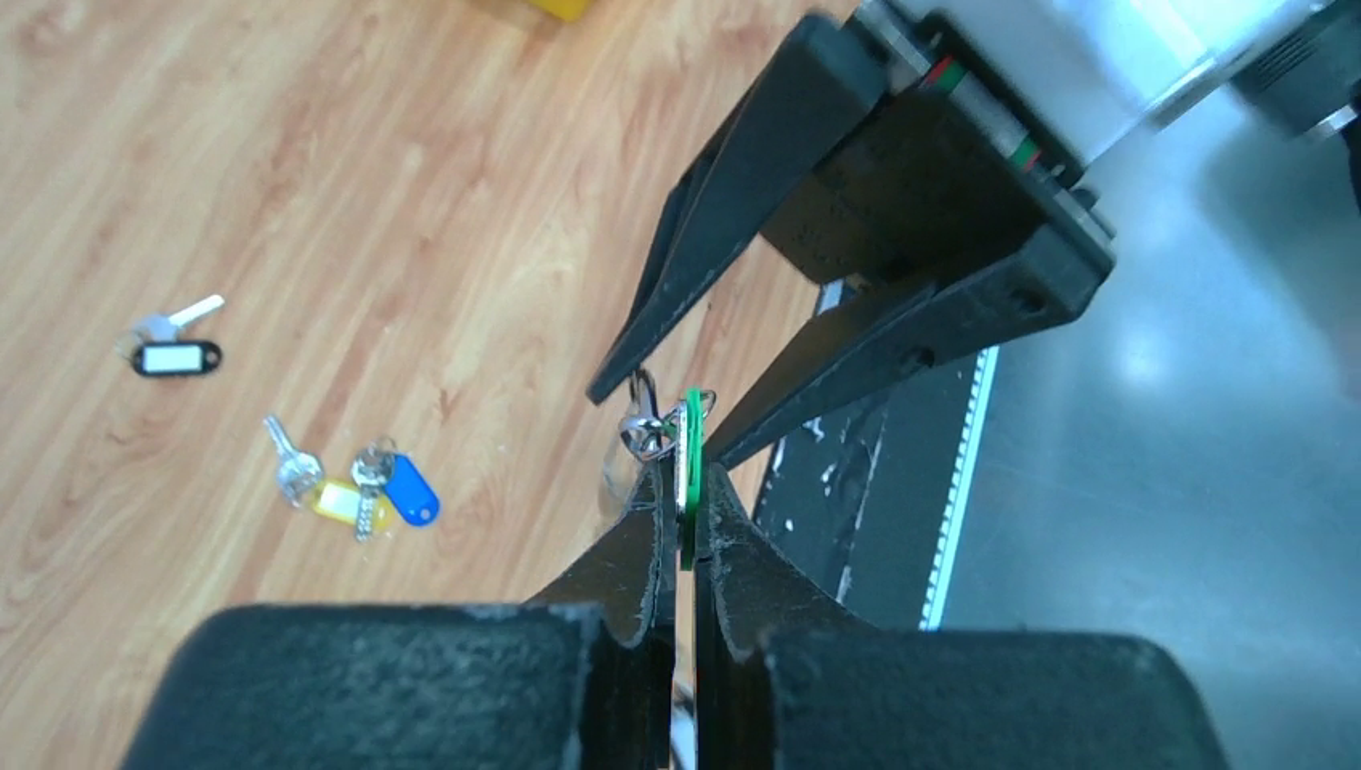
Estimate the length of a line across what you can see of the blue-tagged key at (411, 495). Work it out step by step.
Physical span ≈ 3.9 cm
Opposite edges: (392, 469), (431, 522)
Span in pixels = sqrt((431 - 392)^2 + (522 - 469)^2) = 66 px
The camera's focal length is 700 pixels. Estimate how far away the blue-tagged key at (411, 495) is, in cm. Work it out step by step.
Distance = focal length * physical span / span in pixels = 700 * 3.9 / 66 = 41.4 cm
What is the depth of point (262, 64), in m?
0.47
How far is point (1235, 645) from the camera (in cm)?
45.2
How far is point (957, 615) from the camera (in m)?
0.43
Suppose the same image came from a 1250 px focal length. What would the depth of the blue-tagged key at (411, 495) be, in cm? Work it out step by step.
Distance = focal length * physical span / span in pixels = 1250 * 3.9 / 66 = 73.9 cm
